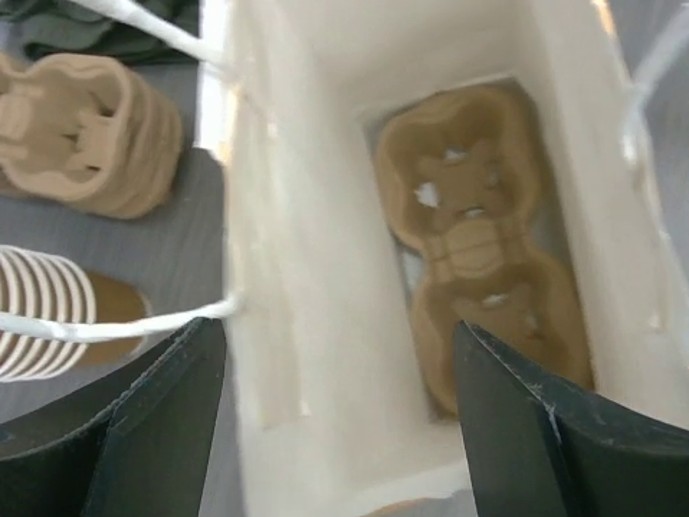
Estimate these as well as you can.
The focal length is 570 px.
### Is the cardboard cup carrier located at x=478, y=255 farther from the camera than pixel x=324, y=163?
Yes.

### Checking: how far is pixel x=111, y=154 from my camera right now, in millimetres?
Approx. 385 mm.

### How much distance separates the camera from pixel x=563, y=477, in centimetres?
Approx. 7.6 cm.

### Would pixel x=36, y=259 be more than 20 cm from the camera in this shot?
Yes.

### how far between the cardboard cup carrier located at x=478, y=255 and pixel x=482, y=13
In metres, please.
Approx. 0.145 m.

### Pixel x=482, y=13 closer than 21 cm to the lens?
No.

